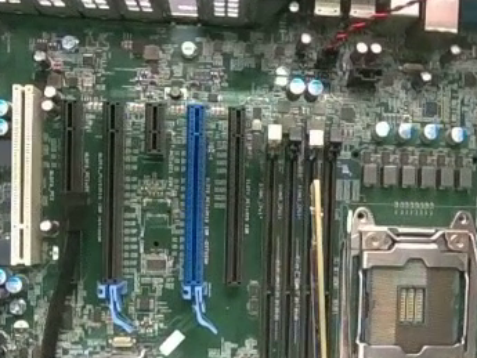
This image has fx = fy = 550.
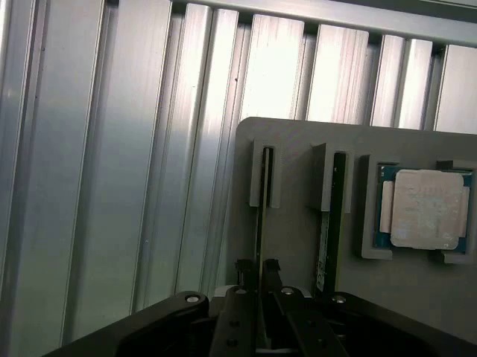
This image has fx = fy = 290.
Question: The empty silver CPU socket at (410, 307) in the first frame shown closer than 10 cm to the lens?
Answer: no

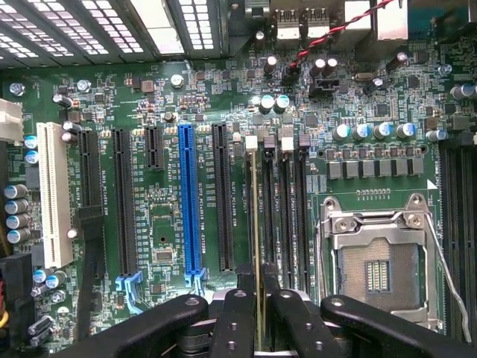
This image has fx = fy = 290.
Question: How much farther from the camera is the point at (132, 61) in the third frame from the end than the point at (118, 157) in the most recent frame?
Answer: 11.0 cm

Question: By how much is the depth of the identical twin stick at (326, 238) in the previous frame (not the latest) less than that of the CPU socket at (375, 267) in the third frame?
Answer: 2.8 cm

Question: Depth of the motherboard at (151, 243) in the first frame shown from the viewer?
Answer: 28.4 cm

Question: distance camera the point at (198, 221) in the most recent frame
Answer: 18.3 cm

